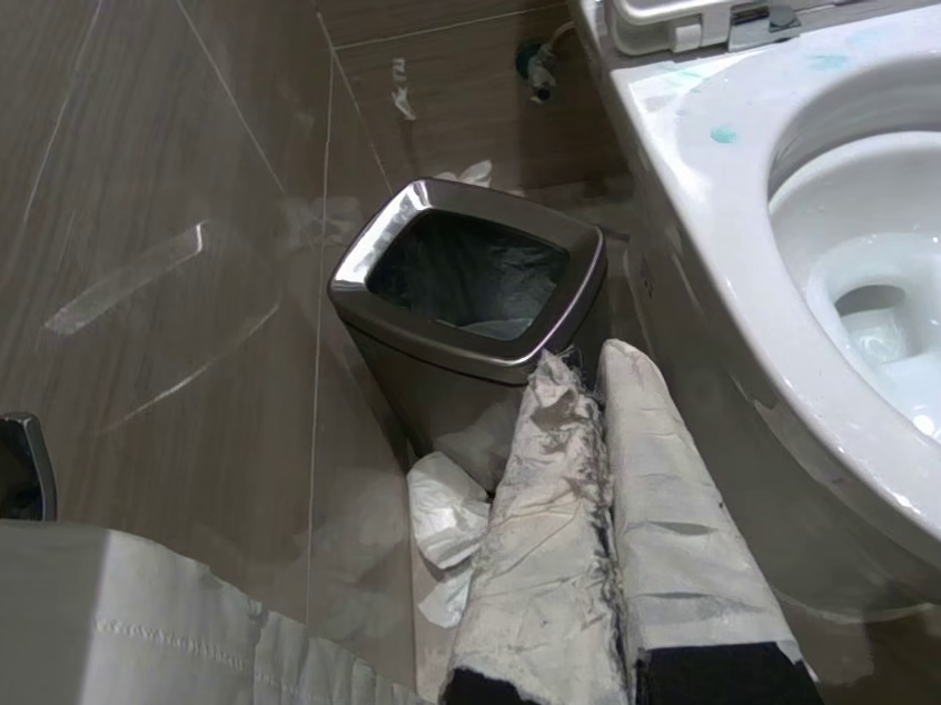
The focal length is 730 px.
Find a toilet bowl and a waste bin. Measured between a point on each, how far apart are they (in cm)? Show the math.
Toilet bowl: pixel (929, 268), depth ≈ 64.1 cm
Waste bin: pixel (464, 287), depth ≈ 78.4 cm
Offset across the image ≈ 42.0 cm
Depth offset = 78.4 - 64.1 = 14.3 cm
Straight-line distance = √(offset across the image² + depth offset²) = √(42.0² + 14.3²) = 44.4 cm
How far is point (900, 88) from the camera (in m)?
0.55
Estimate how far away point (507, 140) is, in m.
1.07
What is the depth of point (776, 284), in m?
0.46
